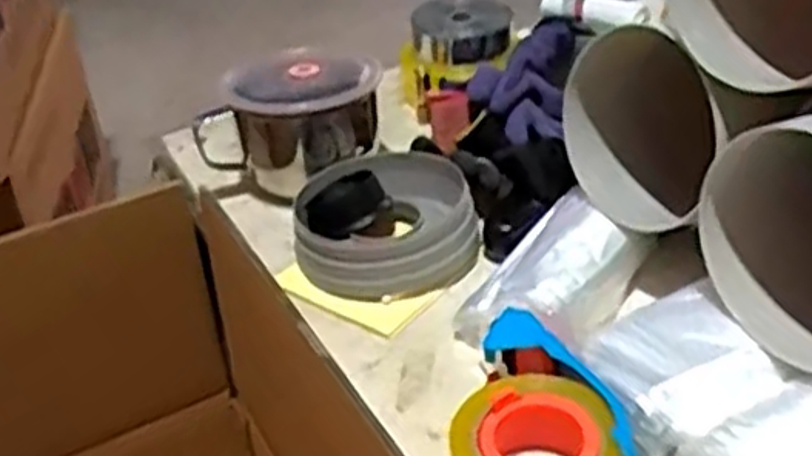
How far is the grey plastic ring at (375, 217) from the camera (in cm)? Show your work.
Edges: (292, 223), (480, 224)
True span ≈ 16.1 cm
Apparent span = √((480 − 292)² + (224 − 223)²) = 188 px
Focal length ≈ 990 px
Distance = focal length × true span / apparent span = 990 × 16.1 / 188 = 84.8 cm
